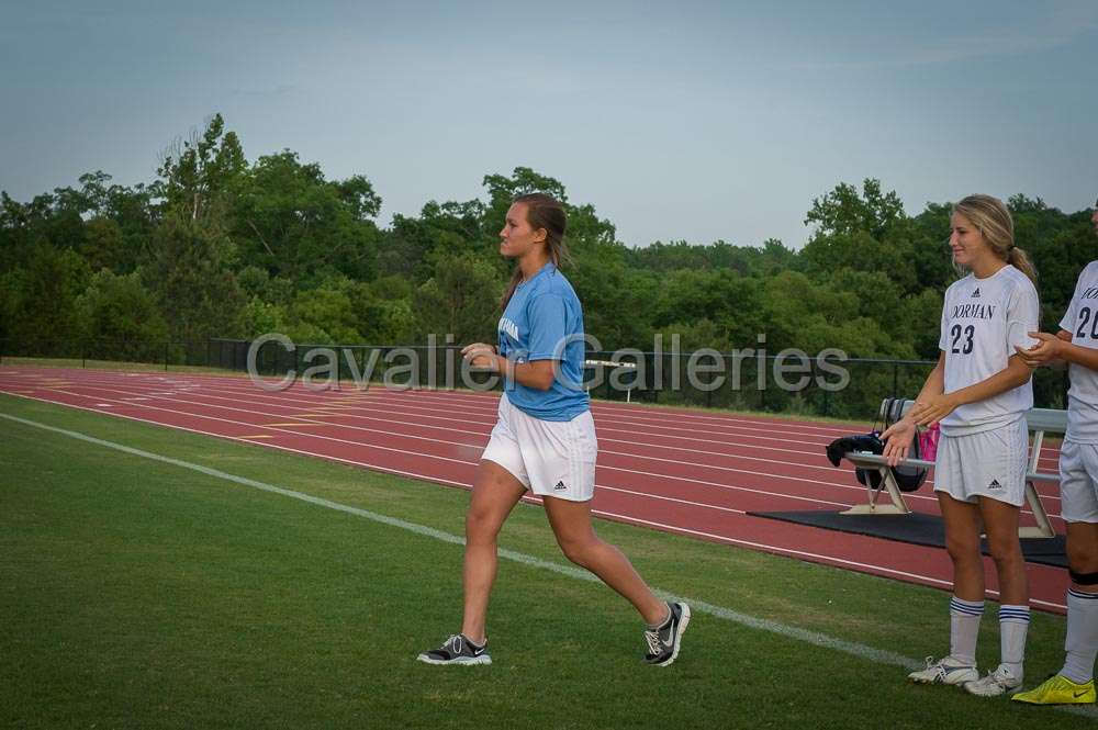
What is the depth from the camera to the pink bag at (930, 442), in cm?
1250.0
